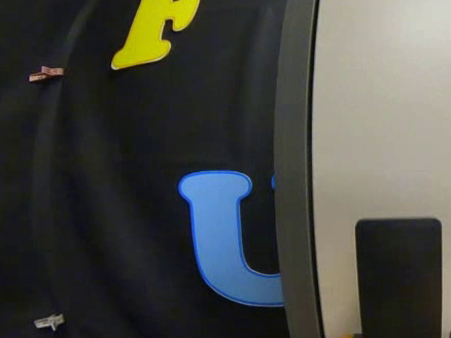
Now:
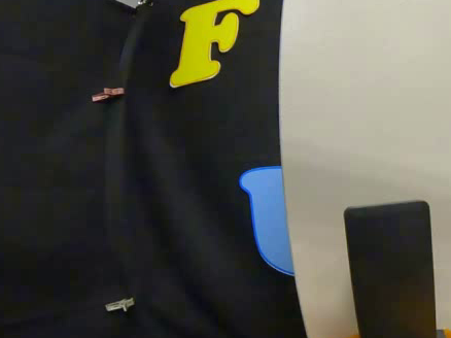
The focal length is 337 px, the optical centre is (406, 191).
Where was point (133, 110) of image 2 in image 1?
[69, 94]
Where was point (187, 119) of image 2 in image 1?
[126, 107]
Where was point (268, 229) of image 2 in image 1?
[212, 243]
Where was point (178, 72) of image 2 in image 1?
[123, 52]
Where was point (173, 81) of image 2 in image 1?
[115, 63]
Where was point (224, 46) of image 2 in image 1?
[179, 25]
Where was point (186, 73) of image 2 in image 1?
[132, 54]
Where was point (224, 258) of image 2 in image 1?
[160, 275]
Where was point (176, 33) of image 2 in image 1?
[130, 8]
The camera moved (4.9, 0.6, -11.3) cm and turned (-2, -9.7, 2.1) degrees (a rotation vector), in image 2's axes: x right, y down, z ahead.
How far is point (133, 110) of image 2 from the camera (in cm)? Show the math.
In image 1: (69, 94)
Lens distortion: too large to triangulate
Depth ≈ 69.1 cm
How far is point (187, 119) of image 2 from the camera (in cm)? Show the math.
In image 1: (126, 107)
Lens distortion: too large to triangulate
Depth ≈ 71.4 cm
